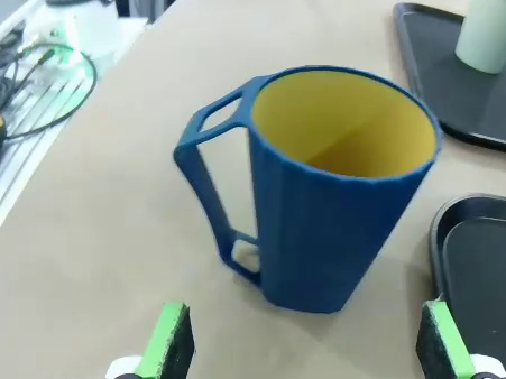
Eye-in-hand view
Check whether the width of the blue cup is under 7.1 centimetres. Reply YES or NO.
NO
